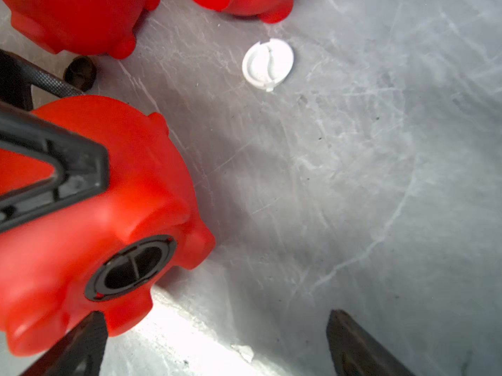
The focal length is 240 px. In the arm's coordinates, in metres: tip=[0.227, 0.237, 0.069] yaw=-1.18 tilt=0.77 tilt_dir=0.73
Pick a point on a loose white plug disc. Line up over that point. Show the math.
Loose white plug disc: pixel (266, 66)
Spot straight below the gripper: (246, 299)
Error right in the image: about 0.020 m
Error up in the image: about 0.149 m
Image right, in the arm's axes = (cos(yaw), sin(yaw)) = (cos(-1.18), sin(-1.18)) = (0.381, -0.925)
Image up, in the arm's axes = (-sin(yaw), cos(yaw)) = (0.925, 0.381)
Move = error right * image right + error up * image up = 0.020 * (0.381, -0.925) + 0.149 * (0.925, 0.381) = (0.145, 0.038) m
New position = tip + move = (0.227, 0.237) + (0.145, 0.038) = (0.372, 0.275) m
Distance to move = sqrt(0.145^2 + 0.038^2) = 0.150 m
Already lined up (within 0.02 m)? 0.150 >= 0.02, so no
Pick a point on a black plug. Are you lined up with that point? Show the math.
Black plug: pixel (131, 267)
Spot straight below the gripper: (246, 299)
Error right in the image: about -0.041 m
Error up in the image: about 0.019 m
Image right, in the arm's axes = (cos(yaw), sin(yaw)) = (cos(-1.18), sin(-1.18)) = (0.381, -0.925)
Image up, in the arm's axes = (-sin(yaw), cos(yaw)) = (0.925, 0.381)
Move = error right * image right + error up * image up = -0.041 * (0.381, -0.925) + 0.019 * (0.925, 0.381) = (0.002, 0.045) m
New position = tip + move = (0.227, 0.237) + (0.002, 0.045) = (0.229, 0.282) m
Distance to move = sqrt(0.002^2 + 0.045^2) = 0.045 m
Lined up (within 0.02 m)? 0.045 >= 0.02, so no
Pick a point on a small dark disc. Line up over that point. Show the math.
Small dark disc: pixel (79, 73)
Spot straight below the gripper: (246, 299)
Error right in the image: about -0.157 m
Error up in the image: about 0.183 m
Image right, in the arm's axes = (cos(yaw), sin(yaw)) = (cos(-1.18), sin(-1.18)) = (0.381, -0.925)
Image up, in the arm's axes = (-sin(yaw), cos(yaw)) = (0.925, 0.381)
Move = error right * image right + error up * image up = -0.157 * (0.381, -0.925) + 0.183 * (0.925, 0.381) = (0.109, 0.215) m
New position = tip + move = (0.227, 0.237) + (0.109, 0.215) = (0.336, 0.452) m
Distance to move = sqrt(0.109^2 + 0.215^2) = 0.241 m
Already lined up (within 0.02 m)? 0.241 >= 0.02, so no
